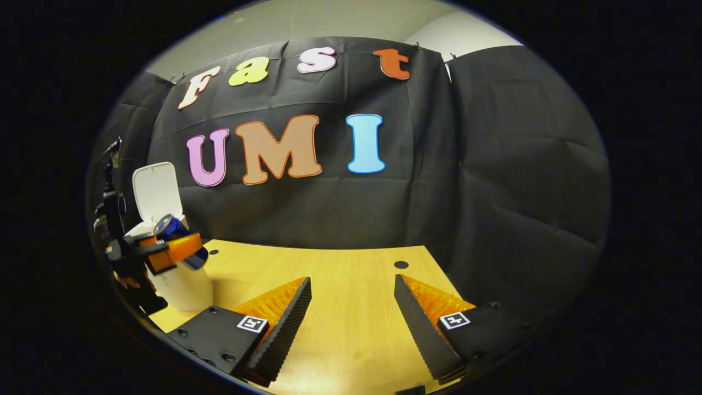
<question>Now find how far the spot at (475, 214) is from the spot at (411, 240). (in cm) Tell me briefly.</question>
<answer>Just about 35.5 cm.</answer>
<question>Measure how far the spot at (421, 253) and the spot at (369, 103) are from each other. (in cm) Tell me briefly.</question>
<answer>They're about 77.3 cm apart.</answer>
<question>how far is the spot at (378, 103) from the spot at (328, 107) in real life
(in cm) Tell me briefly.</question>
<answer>22.7 cm</answer>
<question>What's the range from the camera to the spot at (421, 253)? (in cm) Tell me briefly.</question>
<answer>68.5 cm from the camera.</answer>
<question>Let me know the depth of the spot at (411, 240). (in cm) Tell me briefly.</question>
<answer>It's about 85.0 cm away.</answer>
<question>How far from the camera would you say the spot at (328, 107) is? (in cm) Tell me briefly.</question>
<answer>Roughly 64.6 cm from the viewpoint.</answer>
